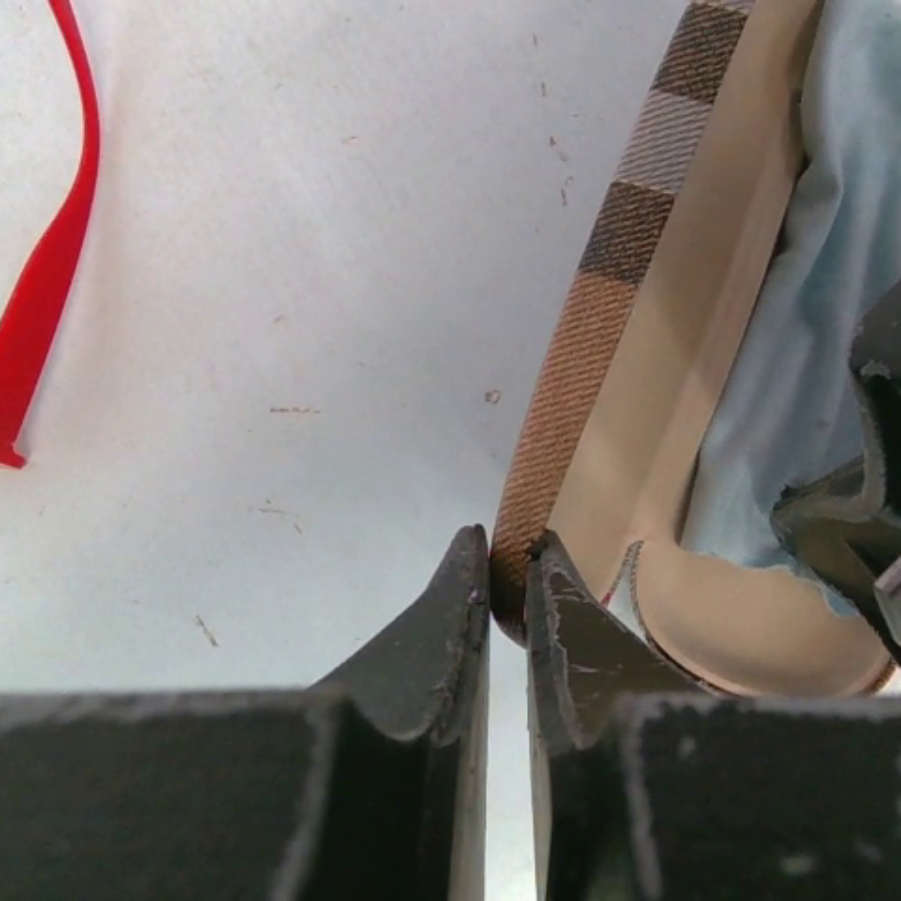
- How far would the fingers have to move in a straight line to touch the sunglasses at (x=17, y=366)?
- about 6.7 inches
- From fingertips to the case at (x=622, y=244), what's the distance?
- about 2.3 inches
